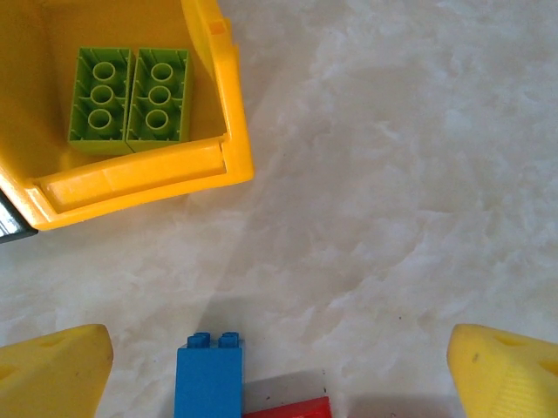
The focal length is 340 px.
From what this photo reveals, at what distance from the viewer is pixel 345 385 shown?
0.197m

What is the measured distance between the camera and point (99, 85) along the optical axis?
20.3cm

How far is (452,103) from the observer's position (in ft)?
0.795

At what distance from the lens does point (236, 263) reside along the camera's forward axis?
0.210 m

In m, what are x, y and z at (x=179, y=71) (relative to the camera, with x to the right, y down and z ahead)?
(-0.064, -0.091, 0.219)

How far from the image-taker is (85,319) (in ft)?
0.649

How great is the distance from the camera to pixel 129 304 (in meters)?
0.201

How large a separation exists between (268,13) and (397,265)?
0.202 m

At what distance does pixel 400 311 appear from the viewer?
20.8cm

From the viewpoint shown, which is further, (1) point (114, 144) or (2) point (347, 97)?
(2) point (347, 97)

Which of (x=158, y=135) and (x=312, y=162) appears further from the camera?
(x=312, y=162)

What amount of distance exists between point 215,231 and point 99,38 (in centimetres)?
15.9

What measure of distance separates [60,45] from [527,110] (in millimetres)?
331

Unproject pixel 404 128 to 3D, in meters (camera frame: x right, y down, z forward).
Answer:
(0.087, -0.058, 0.236)

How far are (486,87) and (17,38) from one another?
0.304 metres

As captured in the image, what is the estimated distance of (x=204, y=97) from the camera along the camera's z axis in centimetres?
22.8

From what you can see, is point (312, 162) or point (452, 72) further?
point (452, 72)

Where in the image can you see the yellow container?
[139,174]
